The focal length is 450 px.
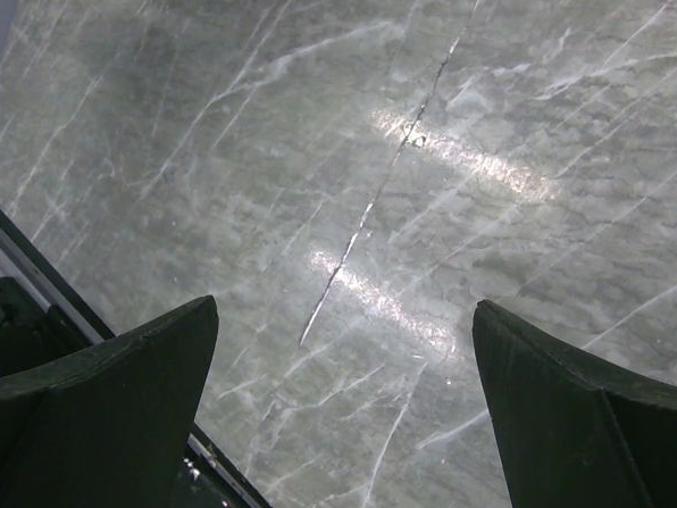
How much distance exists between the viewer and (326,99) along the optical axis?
0.954 feet

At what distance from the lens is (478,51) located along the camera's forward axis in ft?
0.793

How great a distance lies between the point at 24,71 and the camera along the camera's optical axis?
0.490m

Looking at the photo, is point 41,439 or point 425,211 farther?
point 425,211

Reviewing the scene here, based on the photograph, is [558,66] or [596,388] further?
[558,66]

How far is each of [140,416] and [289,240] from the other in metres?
0.206

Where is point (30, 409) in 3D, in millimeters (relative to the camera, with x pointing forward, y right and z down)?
(68, -46, 23)

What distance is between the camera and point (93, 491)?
8.4cm

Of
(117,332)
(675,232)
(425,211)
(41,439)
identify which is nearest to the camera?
(41,439)

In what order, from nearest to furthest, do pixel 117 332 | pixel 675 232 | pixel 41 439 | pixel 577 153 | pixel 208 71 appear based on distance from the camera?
pixel 41 439 < pixel 675 232 < pixel 577 153 < pixel 208 71 < pixel 117 332

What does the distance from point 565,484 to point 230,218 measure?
286mm

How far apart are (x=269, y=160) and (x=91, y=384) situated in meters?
0.246

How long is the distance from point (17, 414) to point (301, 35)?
0.293 meters

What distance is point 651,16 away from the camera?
0.659ft

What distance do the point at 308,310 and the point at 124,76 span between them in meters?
0.280

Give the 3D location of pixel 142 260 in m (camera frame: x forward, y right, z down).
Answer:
(0.378, -0.163, 0.006)

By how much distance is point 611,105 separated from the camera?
0.681ft

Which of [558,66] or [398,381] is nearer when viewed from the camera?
[558,66]

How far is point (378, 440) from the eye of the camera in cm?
26.3

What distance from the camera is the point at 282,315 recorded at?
0.302m

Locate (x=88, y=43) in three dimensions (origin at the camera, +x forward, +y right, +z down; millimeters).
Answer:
(432, -239, -200)

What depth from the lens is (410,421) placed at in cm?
25.3

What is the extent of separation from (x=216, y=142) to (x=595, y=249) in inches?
10.43
